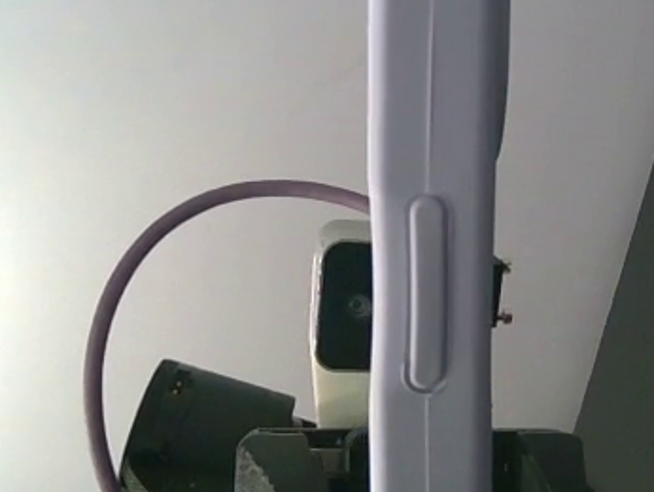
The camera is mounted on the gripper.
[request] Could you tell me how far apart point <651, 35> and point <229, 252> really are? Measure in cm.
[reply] 44.9 cm
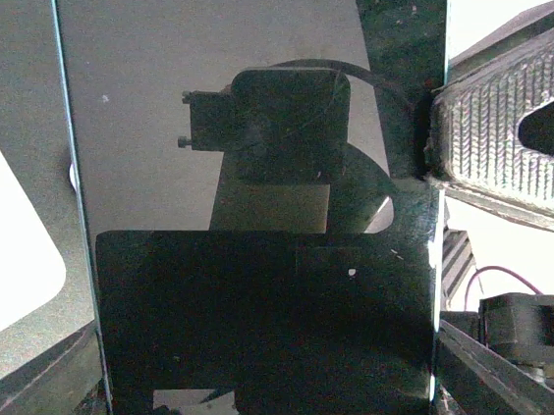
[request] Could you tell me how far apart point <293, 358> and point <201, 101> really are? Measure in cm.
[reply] 5.3 cm
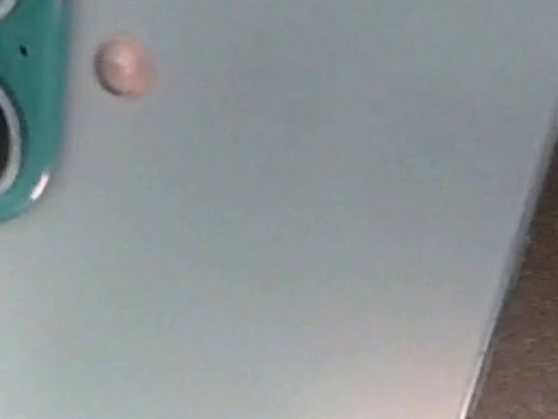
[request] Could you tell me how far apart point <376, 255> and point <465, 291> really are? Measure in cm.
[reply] 1.1 cm
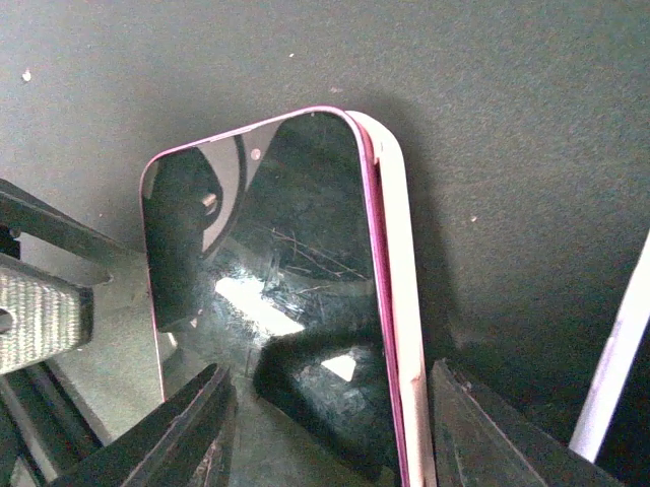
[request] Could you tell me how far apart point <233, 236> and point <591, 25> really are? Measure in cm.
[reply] 9.5 cm
